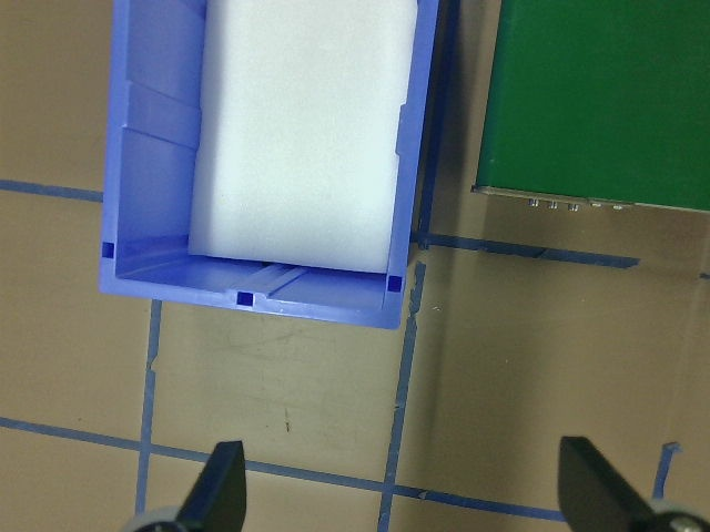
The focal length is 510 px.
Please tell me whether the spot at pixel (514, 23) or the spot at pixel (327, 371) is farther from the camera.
Farther: the spot at pixel (327, 371)
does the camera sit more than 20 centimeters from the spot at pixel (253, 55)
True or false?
true
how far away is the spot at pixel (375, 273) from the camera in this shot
Its depth is about 43 centimeters.
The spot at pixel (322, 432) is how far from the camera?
Around 49 centimeters.
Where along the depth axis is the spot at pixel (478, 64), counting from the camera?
Roughly 43 centimeters from the viewpoint.
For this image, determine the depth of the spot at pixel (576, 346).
Its depth is about 45 centimeters.
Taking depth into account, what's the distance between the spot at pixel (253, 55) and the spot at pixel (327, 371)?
approx 28 centimeters
